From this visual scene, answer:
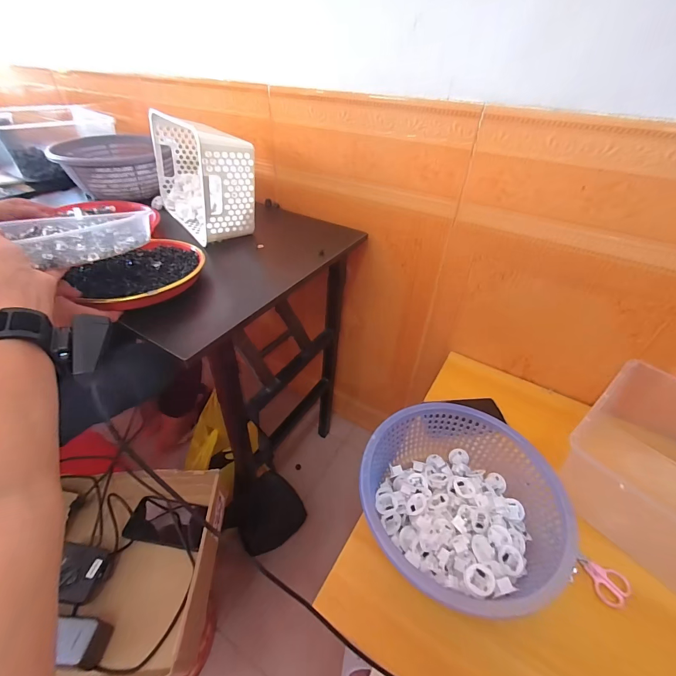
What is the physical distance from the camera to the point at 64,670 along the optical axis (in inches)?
17.59

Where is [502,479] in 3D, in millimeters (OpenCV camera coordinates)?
(268, 231, 539)

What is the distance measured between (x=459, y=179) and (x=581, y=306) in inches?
12.82

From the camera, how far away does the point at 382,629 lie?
432mm

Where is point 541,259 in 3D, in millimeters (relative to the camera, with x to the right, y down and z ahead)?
(373, -143, 603)

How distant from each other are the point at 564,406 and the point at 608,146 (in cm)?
49.2

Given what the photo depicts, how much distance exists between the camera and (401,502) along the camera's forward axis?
48.8 cm

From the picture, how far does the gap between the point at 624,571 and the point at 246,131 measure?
1.094 metres

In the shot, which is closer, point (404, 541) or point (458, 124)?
point (404, 541)

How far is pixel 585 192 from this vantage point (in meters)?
0.518

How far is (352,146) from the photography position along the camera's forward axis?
668 mm

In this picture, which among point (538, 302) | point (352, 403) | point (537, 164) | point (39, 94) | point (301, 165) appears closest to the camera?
point (537, 164)

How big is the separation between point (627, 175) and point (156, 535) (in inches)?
39.29

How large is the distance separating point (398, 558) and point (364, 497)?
7.9cm

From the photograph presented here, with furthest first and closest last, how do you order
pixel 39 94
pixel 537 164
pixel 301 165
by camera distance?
pixel 39 94
pixel 301 165
pixel 537 164

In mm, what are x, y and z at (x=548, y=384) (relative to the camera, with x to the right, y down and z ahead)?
(457, 100, 715)

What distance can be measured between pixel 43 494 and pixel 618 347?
824mm

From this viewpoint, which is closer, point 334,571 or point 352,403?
point 334,571

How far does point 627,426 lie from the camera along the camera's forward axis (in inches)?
25.48

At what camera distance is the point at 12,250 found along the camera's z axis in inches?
13.12

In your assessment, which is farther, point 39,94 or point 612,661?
point 39,94

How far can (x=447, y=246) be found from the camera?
2.235ft

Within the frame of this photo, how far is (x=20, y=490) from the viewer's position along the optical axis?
21.1cm
